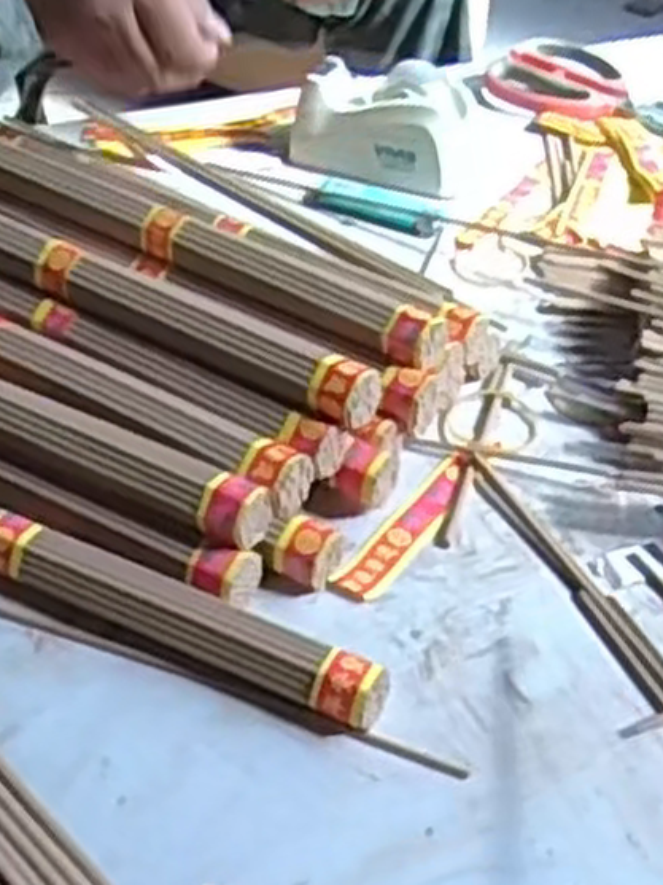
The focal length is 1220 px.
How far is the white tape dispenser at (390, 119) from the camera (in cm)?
76.0
